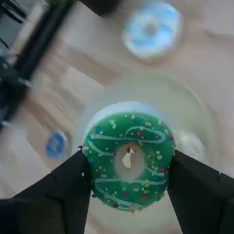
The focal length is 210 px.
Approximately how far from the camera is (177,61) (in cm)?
29.3

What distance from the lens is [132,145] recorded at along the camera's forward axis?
0.094 meters

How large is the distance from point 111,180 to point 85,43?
0.369 meters

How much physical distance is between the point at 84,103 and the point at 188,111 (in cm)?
18.3

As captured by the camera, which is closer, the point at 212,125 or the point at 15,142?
the point at 212,125

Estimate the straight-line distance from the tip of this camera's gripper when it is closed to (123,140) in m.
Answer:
0.019

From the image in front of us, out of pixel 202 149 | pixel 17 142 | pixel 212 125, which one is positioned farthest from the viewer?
pixel 17 142

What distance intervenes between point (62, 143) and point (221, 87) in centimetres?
24.5

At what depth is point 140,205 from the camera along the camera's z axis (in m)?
0.096

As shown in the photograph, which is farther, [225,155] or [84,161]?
[225,155]

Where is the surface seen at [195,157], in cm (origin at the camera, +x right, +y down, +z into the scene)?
(8.2, 4.3, 22.4)

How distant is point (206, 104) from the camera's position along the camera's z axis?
0.256 metres

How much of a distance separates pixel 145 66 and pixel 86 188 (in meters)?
0.261

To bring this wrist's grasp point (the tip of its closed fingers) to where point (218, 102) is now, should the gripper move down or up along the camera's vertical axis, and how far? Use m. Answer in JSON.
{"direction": "up", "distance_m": 0.036}

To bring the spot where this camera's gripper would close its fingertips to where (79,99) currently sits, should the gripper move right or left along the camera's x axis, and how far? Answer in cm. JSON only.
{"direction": "left", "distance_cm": 7.2}

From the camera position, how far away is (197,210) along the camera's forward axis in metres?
0.073

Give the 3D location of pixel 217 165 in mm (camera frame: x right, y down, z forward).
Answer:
(108, 52, 231)

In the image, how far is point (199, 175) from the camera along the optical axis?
0.074m

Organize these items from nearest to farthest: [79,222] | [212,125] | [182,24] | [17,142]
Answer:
[79,222] < [212,125] < [182,24] < [17,142]

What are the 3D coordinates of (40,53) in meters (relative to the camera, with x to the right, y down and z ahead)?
(-0.179, -0.148, 0.485)

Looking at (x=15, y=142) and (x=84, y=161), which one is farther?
(x=15, y=142)

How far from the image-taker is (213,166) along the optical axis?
0.233 m

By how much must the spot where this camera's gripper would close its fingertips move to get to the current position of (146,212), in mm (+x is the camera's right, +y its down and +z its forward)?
(30, 94, 144)

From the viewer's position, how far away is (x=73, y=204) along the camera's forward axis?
0.068 m

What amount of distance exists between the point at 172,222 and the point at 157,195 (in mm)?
170

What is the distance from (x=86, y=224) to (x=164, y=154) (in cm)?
25.0

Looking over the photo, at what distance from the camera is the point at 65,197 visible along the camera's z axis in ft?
0.198
